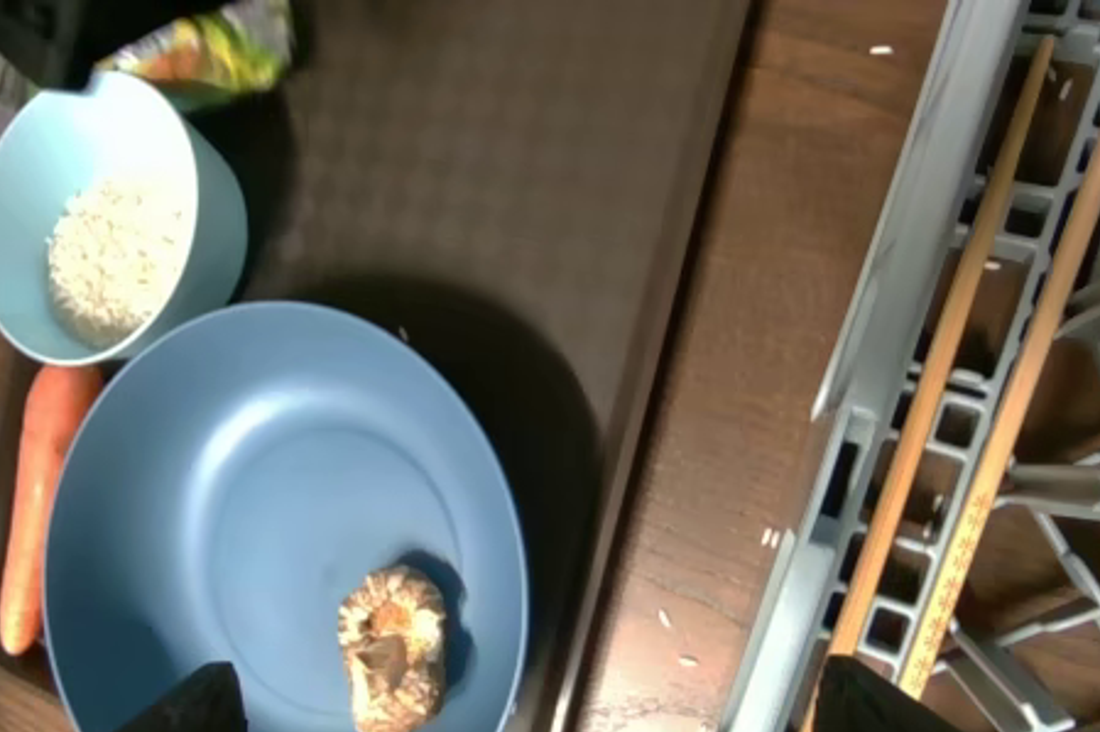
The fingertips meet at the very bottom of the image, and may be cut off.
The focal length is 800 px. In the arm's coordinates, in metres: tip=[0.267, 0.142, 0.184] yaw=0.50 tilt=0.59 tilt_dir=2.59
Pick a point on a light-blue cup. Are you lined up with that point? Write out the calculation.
Light-blue cup: pixel (99, 133)
Where the gripper would land: (714, 577)
Error right in the picture ≈ -0.253 m
Error up in the picture ≈ 0.184 m
Picture right, in the arm's axes = (cos(yaw), sin(yaw)) = (cos(0.50), sin(0.50)) = (0.878, 0.479)
Picture up, in the arm's axes = (-sin(yaw), cos(yaw)) = (-0.479, 0.878)
Move = error right · picture right + error up · picture up = -0.253 · (0.878, 0.479) + 0.184 · (-0.479, 0.878) = (-0.310, 0.040) m
New position = tip + move = (0.267, 0.142) + (-0.310, 0.040) = (-0.043, 0.182) m
Distance to move = √((-0.310)² + 0.040²) = 0.313 m
Lined up (within 0.02 m)? 0.313 ≥ 0.02, so no
